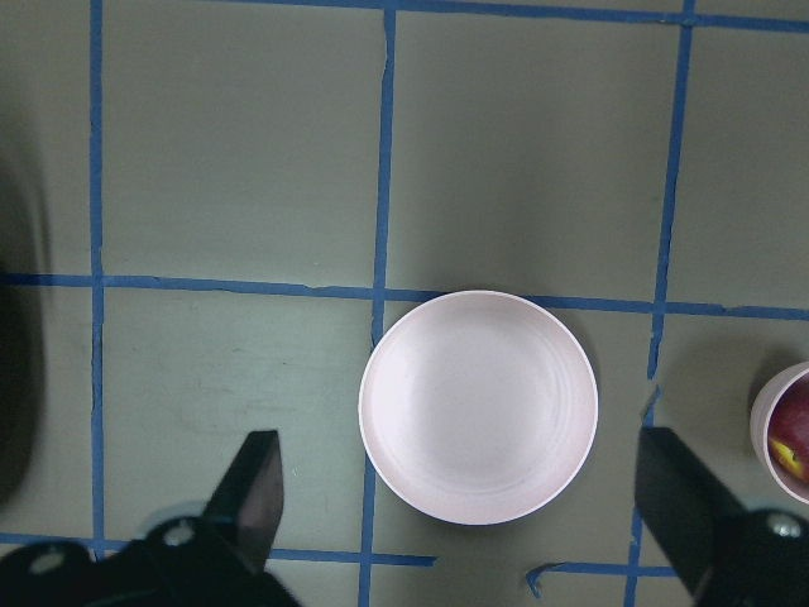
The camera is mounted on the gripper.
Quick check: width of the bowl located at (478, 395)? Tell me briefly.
Probably around 19.6cm.
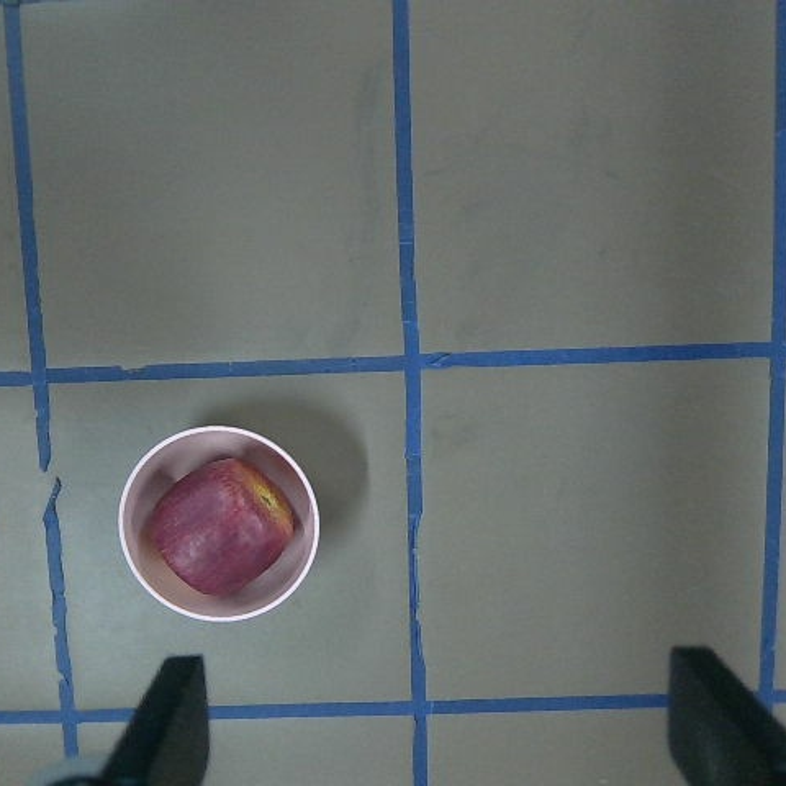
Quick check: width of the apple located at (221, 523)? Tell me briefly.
Probably around 7.8cm.
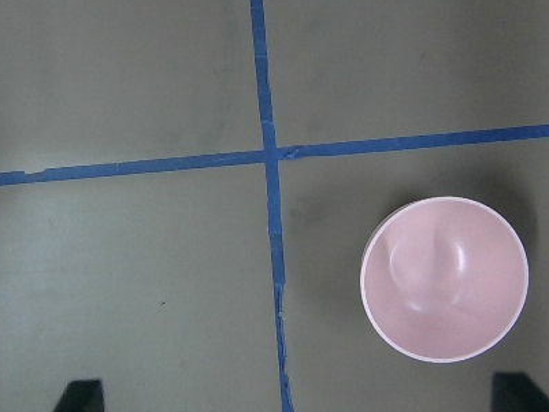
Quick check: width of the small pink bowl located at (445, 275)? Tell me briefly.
Probably around 11.8cm.
